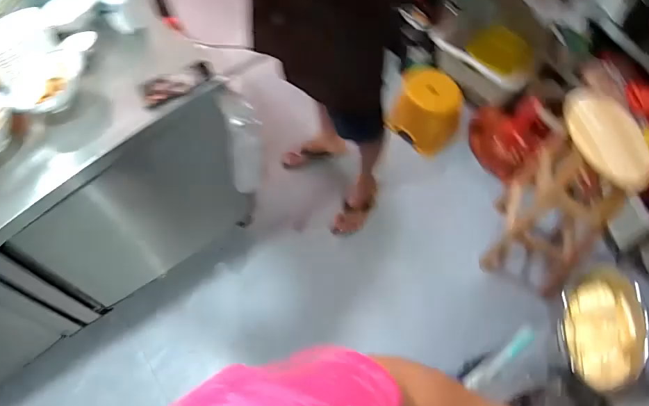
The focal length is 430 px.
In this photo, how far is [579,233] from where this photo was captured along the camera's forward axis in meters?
1.247

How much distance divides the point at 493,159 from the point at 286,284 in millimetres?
940

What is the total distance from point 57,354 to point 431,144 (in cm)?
158.9

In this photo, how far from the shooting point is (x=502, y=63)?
6.569 ft

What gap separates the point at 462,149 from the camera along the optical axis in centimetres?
169.5

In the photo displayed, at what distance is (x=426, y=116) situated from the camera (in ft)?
4.858

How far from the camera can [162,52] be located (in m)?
1.015

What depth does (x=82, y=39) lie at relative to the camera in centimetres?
86.8

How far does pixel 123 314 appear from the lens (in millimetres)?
1356

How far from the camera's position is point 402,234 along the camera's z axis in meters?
1.543

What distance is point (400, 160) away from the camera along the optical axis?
1.633 m

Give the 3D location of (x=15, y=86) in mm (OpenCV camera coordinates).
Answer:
(-718, -310, 809)

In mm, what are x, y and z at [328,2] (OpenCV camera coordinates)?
(29, -442, 875)

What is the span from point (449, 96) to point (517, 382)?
43.19 inches

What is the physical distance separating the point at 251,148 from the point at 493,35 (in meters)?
1.504

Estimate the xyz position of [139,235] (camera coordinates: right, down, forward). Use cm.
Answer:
(-65.3, 10.7, 141.3)
